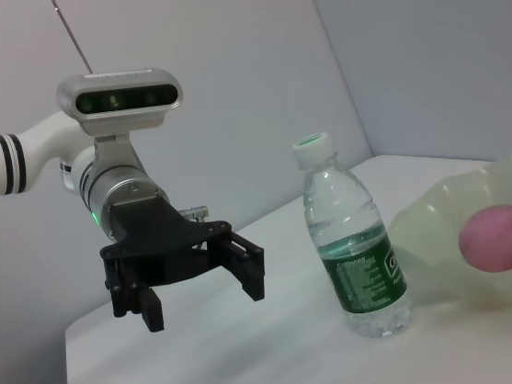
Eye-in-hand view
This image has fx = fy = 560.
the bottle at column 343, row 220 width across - 57 mm.
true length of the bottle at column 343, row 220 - 179 mm.
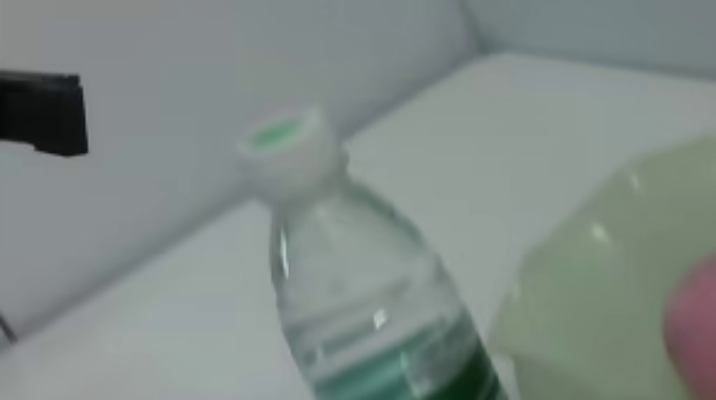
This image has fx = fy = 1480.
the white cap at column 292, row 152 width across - 30 mm.
